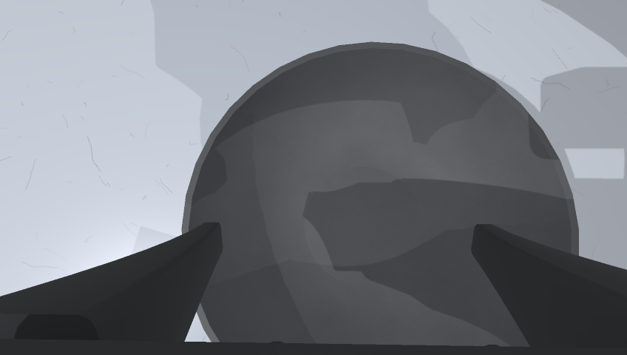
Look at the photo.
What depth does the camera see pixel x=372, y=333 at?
approximately 17.2 centimeters
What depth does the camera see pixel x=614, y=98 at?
approximately 19.3 centimeters
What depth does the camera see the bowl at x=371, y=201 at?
approximately 18.9 centimeters
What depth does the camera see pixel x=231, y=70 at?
approximately 20.5 centimeters
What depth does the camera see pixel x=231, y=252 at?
approximately 16.6 centimeters
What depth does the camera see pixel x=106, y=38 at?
approximately 21.2 centimeters
